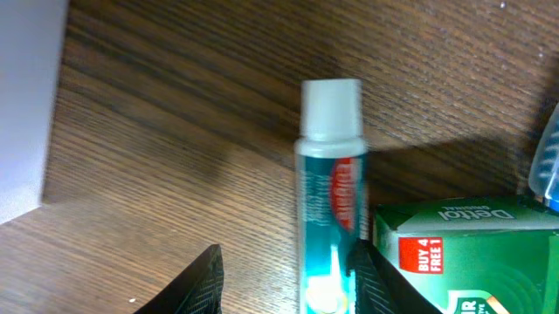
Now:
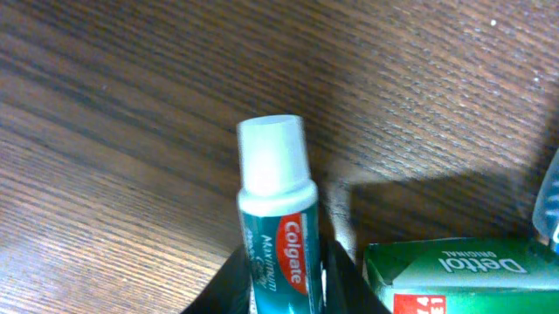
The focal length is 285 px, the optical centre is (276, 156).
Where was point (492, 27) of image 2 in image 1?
[501, 9]
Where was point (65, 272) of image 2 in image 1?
[124, 222]
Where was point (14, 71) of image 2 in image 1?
[95, 48]
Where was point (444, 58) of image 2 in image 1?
[458, 36]
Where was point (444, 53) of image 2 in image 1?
[458, 32]
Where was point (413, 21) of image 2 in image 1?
[431, 4]
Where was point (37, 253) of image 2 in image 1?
[103, 205]
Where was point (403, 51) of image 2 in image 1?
[423, 30]
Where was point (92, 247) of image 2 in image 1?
[148, 200]
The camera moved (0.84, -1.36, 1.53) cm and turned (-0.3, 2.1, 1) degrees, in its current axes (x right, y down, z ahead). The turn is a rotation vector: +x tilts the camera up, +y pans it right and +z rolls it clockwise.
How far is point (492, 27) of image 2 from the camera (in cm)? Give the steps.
Match in image 1: (501, 9)
Lens distortion: small
Without the rotation = (501, 9) rotated by (0.3, -2.1, -1) degrees = (483, 7)
Parallax in y = 7 − 27 = -20 px
Pixels from centre = 7 − 156 = -149 px
Depth = (focal length × move down − pixels from centre × move ahead) ÷ parallax = (285 × (-1.36) − (-149) × 1.53) ÷ (-20) = (-387.6 − (-227.97)) ÷ (-20) = -159.63 ÷ (-20) = 8.0 cm
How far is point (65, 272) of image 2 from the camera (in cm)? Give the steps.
Match in image 1: (124, 222)
Lens distortion: small
Without the rotation = (124, 222) rotated by (0.3, -2.1, -1) degrees = (112, 225)
Parallax in x = 112 − 65 = 47 px
Pixels from centre = 112 − 276 = -164 px
Depth = (focal length × move right − pixels from centre × move ahead) ÷ parallax = (285 × 0.84 − (-164) × 1.53) ÷ 47 = (239.4 − (-250.92)) ÷ 47 = 490.32 ÷ 47 = 10.4 cm
